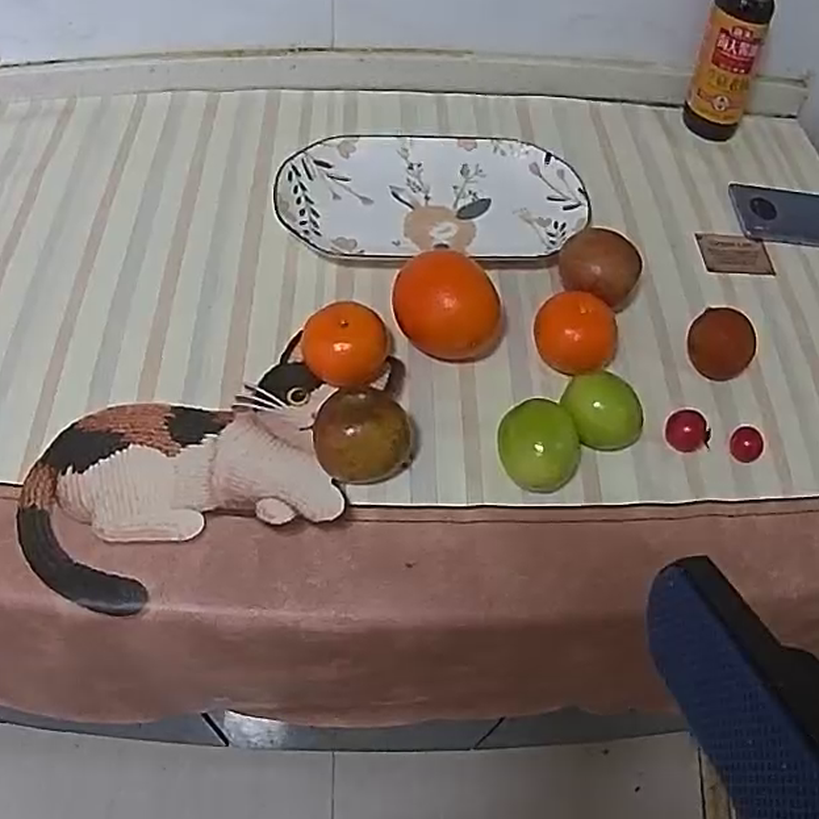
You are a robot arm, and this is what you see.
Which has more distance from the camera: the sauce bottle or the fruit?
the sauce bottle

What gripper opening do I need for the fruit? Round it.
0.09 m

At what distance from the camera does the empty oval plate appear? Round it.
0.71 m

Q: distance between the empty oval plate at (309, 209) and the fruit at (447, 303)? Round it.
0.19 m

